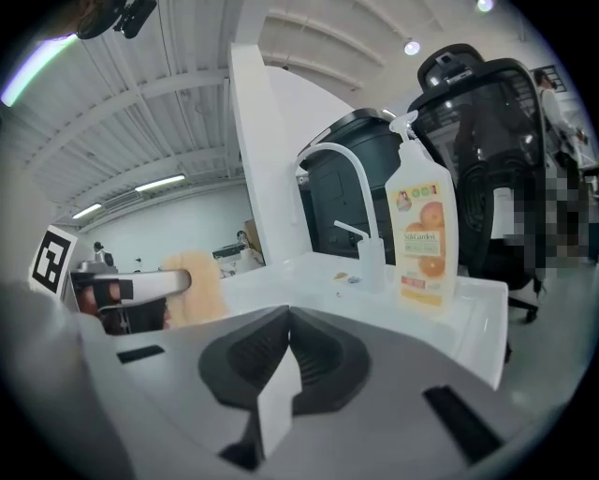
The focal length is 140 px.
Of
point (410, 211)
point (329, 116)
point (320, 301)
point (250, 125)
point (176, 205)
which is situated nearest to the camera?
point (410, 211)

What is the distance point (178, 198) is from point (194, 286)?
171.79 inches

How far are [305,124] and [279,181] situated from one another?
1.86m

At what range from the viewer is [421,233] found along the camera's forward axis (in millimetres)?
156

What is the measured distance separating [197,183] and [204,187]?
0.26m

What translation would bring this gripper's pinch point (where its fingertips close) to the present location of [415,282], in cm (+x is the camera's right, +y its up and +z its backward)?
(20.0, -1.6, -6.9)

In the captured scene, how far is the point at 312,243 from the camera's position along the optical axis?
86.2cm

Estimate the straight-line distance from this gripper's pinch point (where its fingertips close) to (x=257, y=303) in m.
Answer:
0.36

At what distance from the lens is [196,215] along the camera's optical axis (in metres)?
3.32

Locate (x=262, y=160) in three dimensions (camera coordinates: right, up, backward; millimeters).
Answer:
(-148, 397, -659)

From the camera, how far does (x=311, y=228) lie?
2.885ft

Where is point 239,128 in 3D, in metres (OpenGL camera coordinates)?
(-0.304, 0.637, -0.671)

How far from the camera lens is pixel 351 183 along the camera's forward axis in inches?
20.97

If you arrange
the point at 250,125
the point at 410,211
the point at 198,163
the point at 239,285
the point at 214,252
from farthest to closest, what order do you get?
the point at 198,163 > the point at 214,252 > the point at 250,125 > the point at 239,285 > the point at 410,211

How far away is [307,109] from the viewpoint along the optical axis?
1.83 m

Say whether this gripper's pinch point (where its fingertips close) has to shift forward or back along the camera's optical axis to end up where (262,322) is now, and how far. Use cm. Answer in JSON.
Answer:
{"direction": "back", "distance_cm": 2.4}

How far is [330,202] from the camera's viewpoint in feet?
2.14

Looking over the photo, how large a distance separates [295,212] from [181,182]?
391.0 centimetres

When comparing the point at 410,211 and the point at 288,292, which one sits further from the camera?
the point at 288,292

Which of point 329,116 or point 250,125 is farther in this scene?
point 329,116

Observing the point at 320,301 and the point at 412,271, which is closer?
the point at 412,271

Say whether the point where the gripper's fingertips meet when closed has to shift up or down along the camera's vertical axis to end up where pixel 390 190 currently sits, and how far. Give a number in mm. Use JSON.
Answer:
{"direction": "up", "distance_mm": 128}

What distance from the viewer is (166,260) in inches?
5.19

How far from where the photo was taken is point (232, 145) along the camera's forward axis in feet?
7.10

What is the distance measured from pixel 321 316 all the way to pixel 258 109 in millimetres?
999

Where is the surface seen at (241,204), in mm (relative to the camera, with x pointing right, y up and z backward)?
(-1375, 925, -3672)

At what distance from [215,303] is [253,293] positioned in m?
0.37
